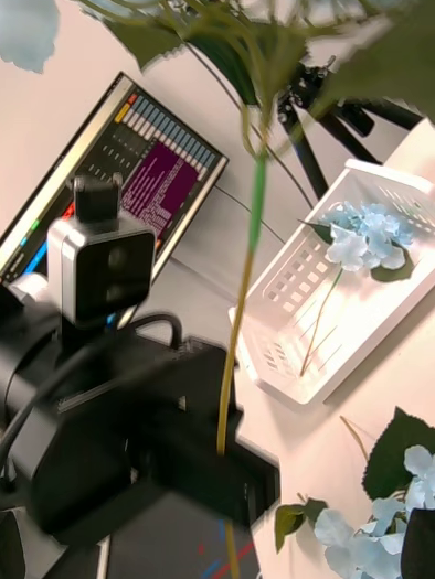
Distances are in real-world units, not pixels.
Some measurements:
I'd like to know the distance between the point at column 119, row 537 and the point at column 349, row 385. A rough figure will do. Write numbers in words.
Two hundred sixty-three centimetres
Quick one: depth of the point at column 349, row 385? A rough figure will do. Write numbers in words.
Sixty-five centimetres
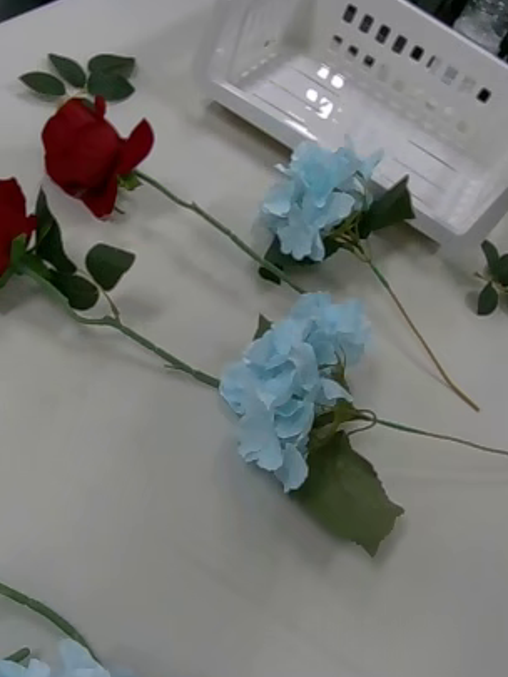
I'd like to know the distance between the point at column 458, row 537 and the point at column 181, row 216. A rough figure will do. Write numbers in words.
Thirty-eight centimetres
Quick one: depth of the point at column 383, row 117? A rough figure will do. Write numbers in words.
Eighty-seven centimetres
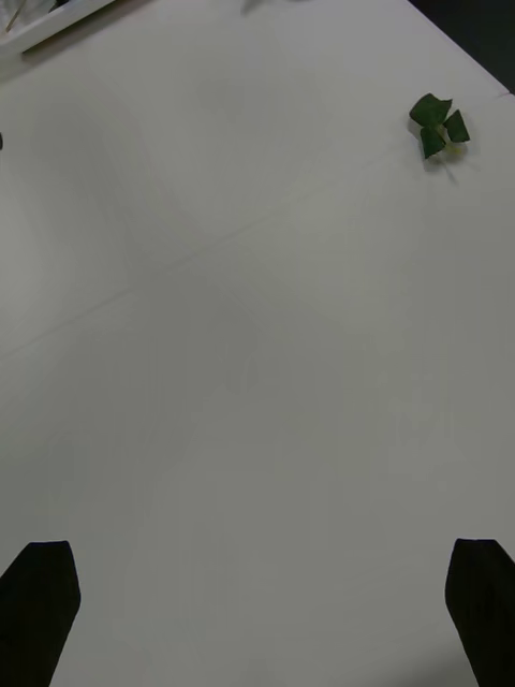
I'd like to know the distance between the point at column 309, row 410 and the point at column 281, row 566. A rough figure will do. Write numbers in words.
Thirteen centimetres
Quick one: depth of the point at column 493, row 633? A rough figure will do. Write numbers in words.
Eight centimetres
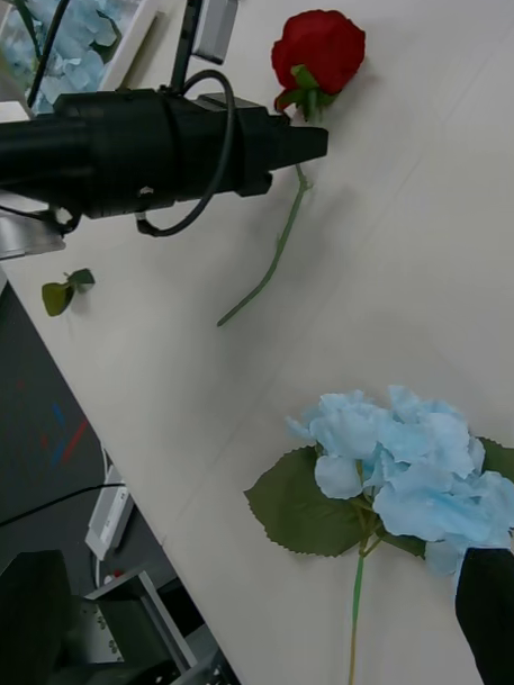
I'd like to know the distance between the point at column 174, row 668 and the point at column 331, row 622. A rough figure will do. Write numbers in words.
Forty-one centimetres
Quick one: depth of the point at column 25, row 498? A rough figure will do. Write numbers in words.
Two hundred six centimetres
